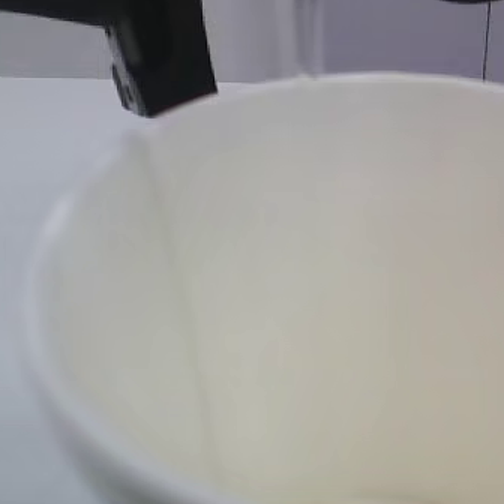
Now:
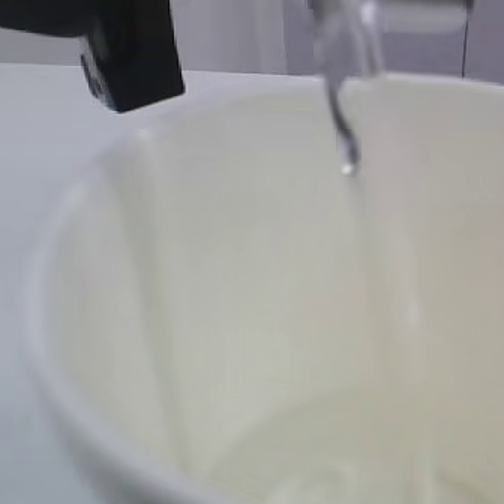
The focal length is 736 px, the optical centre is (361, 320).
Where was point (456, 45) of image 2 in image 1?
[479, 49]
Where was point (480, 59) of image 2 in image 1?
[502, 63]
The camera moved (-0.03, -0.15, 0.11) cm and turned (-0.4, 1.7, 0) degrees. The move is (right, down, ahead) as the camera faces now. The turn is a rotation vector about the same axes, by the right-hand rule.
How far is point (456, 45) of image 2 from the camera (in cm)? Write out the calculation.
In image 1: (479, 49)
Lens distortion: small
With the camera's turn undone = (479, 49) rotated by (0.4, -1.7, 0) degrees = (457, 44)
Disparity in x = 457 - 456 = 1 px, too small to triangulate
Estimated depth ≈ 132.9 cm
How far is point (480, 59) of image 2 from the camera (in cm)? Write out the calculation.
In image 1: (502, 63)
Lens distortion: small
With the camera's turn undone = (502, 63) rotated by (0.4, -1.7, 0) degrees = (480, 59)
Disparity in x = 480 - 480 = 0 px, too small to triangulate
Estimated depth ≈ 134.9 cm
